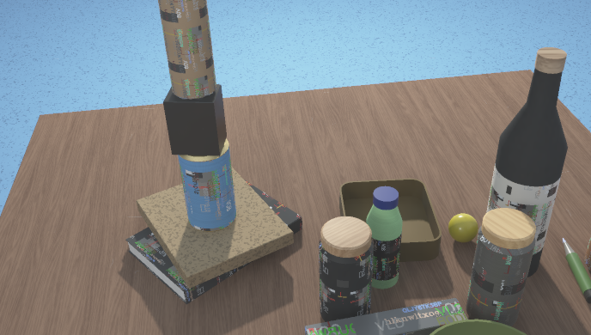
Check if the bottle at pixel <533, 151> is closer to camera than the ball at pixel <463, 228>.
yep
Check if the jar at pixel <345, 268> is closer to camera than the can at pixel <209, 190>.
yep
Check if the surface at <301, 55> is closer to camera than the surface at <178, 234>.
nope
